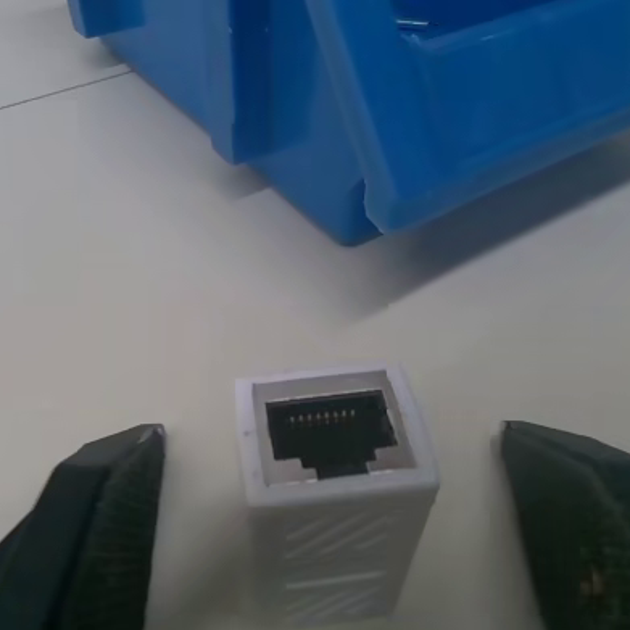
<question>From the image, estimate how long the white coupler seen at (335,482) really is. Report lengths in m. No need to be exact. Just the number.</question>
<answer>0.04</answer>
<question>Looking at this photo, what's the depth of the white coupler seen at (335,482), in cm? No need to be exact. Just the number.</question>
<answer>8</answer>
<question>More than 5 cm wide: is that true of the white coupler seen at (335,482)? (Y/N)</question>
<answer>N.</answer>
